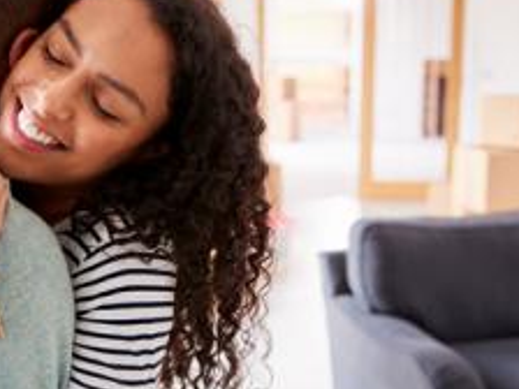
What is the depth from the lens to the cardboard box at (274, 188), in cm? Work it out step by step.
Opposite edges: (273, 162), (273, 208)
Real size across the view ≈ 31.3 cm
Size in pixels = 208 - 162 = 46 px
Focal length ≈ 790 px
Distance from the camera = focal length × real size / size in pixels = 790 × 31.3 / 46 = 537.5 cm
